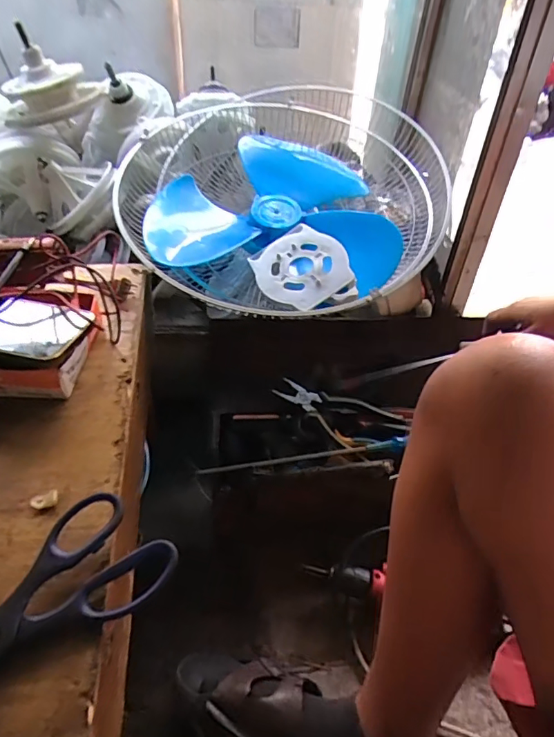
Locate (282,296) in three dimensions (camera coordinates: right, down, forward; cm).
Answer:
(0.7, -9.0, 62.4)

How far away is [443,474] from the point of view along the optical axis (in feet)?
1.107

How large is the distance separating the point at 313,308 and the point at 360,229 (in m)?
0.188

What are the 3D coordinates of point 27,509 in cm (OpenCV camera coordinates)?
(-19.6, 11.1, 40.3)

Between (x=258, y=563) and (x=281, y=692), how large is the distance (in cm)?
20.6

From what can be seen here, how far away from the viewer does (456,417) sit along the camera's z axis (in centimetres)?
32.2

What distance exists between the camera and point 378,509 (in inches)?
27.87

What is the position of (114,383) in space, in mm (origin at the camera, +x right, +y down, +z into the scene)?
(-164, 15, 514)

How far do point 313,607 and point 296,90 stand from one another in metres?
0.784

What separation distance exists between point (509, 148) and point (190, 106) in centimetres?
52.0

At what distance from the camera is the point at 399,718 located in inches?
17.53

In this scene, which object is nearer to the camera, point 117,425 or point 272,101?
point 117,425

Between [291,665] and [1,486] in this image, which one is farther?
[291,665]

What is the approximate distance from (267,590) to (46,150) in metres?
0.734

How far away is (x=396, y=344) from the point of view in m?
0.808

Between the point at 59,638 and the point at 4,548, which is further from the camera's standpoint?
the point at 4,548

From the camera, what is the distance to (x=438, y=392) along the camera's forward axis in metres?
0.342

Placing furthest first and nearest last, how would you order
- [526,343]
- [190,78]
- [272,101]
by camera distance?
1. [190,78]
2. [272,101]
3. [526,343]

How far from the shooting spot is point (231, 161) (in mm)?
840

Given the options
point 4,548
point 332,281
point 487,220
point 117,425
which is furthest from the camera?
point 487,220

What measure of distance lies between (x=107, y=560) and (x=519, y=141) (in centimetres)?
67.3

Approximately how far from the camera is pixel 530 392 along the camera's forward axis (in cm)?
30.1

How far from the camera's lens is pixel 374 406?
2.465 ft
